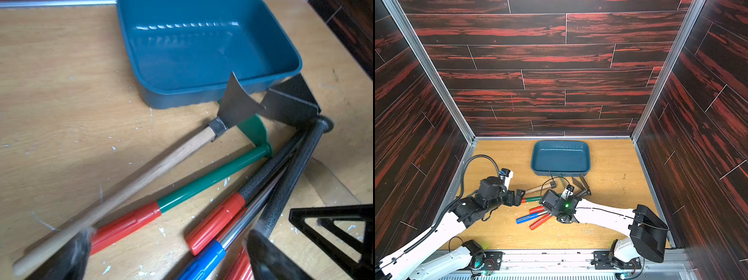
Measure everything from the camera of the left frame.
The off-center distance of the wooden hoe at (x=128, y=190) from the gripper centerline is 5 centimeters left.
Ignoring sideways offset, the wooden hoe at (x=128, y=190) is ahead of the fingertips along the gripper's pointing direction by 13 centimeters.
